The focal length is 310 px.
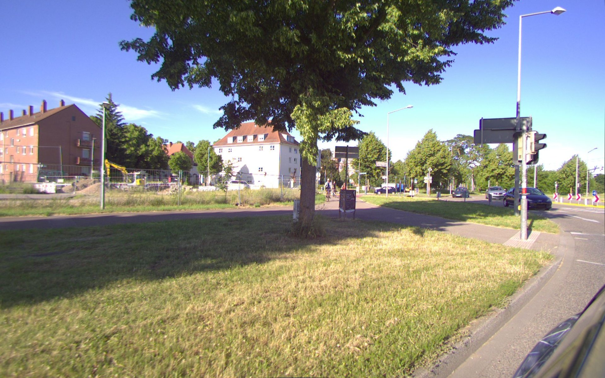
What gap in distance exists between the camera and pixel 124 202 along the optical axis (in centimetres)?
1504

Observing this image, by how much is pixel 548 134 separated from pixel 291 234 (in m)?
7.78

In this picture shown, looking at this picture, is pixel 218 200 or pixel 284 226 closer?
pixel 284 226

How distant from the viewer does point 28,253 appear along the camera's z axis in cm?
612

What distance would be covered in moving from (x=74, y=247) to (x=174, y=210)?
740 cm

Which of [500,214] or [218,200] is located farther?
[218,200]

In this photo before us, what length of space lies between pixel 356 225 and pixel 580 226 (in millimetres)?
9049

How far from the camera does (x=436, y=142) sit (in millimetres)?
58854

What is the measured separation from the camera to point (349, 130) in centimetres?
1173

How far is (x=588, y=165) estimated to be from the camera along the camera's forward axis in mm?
73507

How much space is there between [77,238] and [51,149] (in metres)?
52.7

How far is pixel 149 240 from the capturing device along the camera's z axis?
7.21 metres

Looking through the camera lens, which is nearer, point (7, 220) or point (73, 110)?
point (7, 220)

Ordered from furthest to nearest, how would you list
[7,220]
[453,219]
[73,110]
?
[73,110] > [453,219] > [7,220]

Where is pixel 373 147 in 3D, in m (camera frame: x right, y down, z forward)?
(14.72, -7.19, 61.54)

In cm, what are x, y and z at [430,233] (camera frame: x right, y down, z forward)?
(392, 137, 928)

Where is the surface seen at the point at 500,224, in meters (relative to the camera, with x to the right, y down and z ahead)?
(7.91, 1.47, 12.24)

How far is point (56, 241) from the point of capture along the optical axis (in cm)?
720

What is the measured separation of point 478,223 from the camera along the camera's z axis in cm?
1238

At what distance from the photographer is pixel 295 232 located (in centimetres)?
793

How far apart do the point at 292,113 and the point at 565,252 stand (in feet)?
23.0

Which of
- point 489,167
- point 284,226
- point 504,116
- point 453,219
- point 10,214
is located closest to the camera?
point 284,226

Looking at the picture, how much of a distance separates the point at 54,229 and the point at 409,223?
37.5ft
